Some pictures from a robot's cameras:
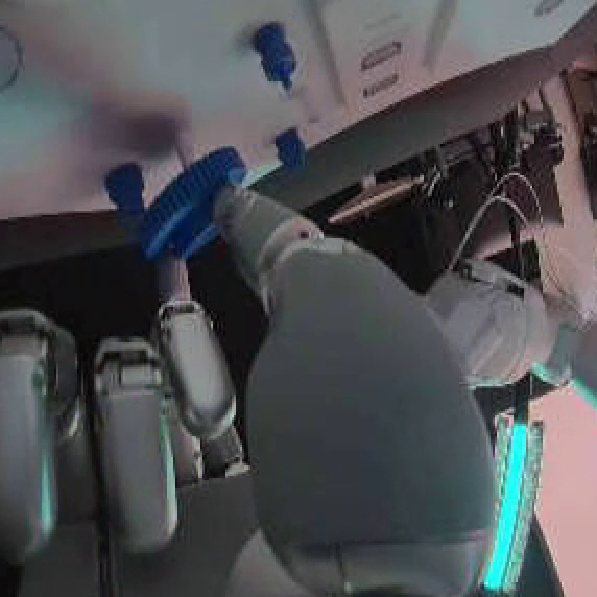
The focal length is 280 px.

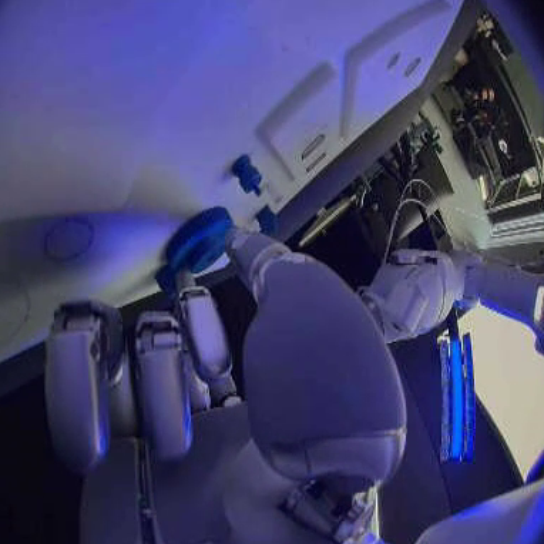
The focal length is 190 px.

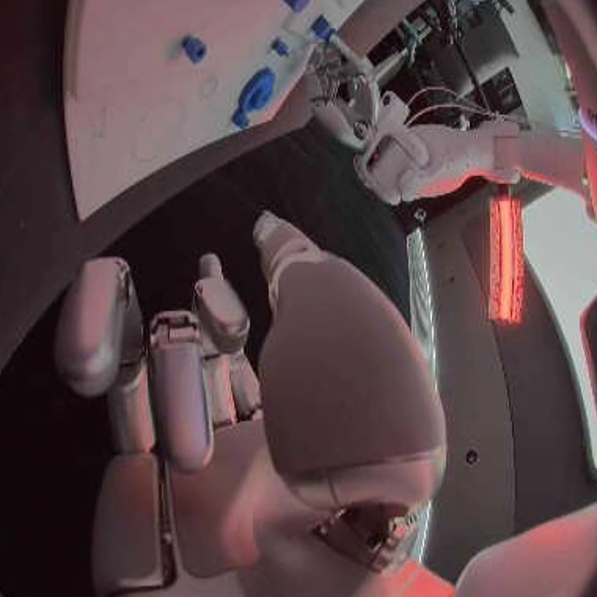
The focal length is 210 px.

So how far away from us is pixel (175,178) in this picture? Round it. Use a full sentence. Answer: From the viewpoint of this photo, pixel (175,178) is 26 cm away.
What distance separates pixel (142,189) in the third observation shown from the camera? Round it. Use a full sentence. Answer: Looking through the camera, pixel (142,189) in the third observation shown is about 20 cm away.
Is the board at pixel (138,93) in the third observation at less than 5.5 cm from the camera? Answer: no
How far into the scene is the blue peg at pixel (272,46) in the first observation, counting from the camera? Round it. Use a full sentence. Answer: Seen from the camera, the blue peg at pixel (272,46) in the first observation lies at a depth of 10 cm.
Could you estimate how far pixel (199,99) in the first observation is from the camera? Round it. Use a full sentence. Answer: Measured from the camera, pixel (199,99) in the first observation is 12 cm away.
